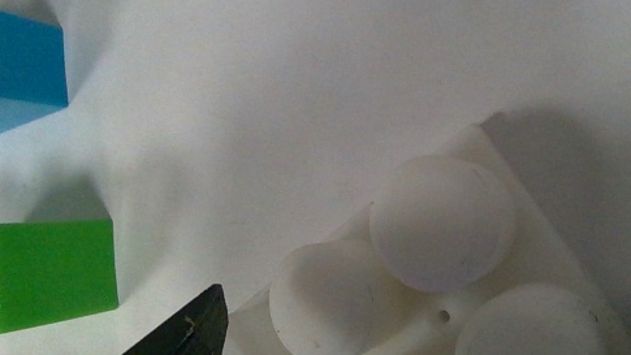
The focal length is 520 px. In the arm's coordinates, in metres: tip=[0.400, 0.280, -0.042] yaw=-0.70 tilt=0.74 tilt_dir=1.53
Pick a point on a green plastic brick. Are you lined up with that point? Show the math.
Green plastic brick: pixel (48, 272)
Spot straight below the gripper: (426, 303)
Gap right in the picture ~ -0.147 m
Gap up in the picture ~ -0.007 m, after correcting for the viewing angle (in raw pixels, the point is above the landing spot)
Picture right, in the arm's axes = (cos(yaw), sin(yaw)) = (cos(-0.70), sin(-0.70)) = (0.765, -0.644)
Picture up, in the arm's axes = (-sin(yaw), cos(yaw)) = (0.644, 0.765)
Move = gap right * picture right + gap up * picture up = -0.147 * (0.765, -0.644) + (-0.007) * (0.644, 0.765) = (-0.117, 0.089) m
Goal = tip + move = (0.400, 0.280) + (-0.117, 0.089) = (0.283, 0.369) m
Distance to move = sqrt((-0.117)**2 + 0.089**2) = 0.147 m
Lined up (within 0.02 m)? 0.147 >= 0.02, so no
